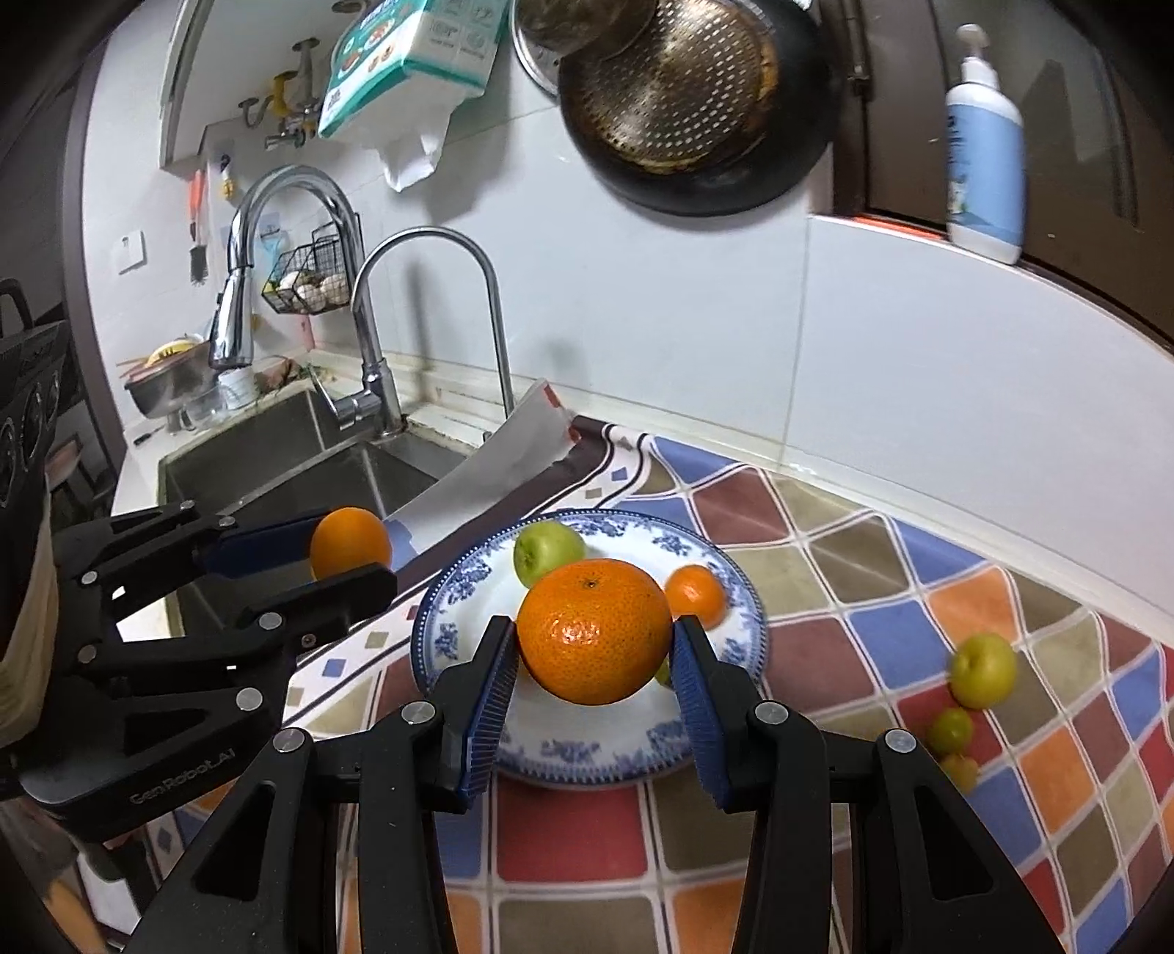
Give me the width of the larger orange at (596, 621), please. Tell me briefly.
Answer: 4.0 centimetres
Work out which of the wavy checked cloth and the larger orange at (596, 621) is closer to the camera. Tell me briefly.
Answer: The larger orange is closer to the camera.
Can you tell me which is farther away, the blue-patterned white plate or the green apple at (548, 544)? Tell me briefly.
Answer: I think the green apple.
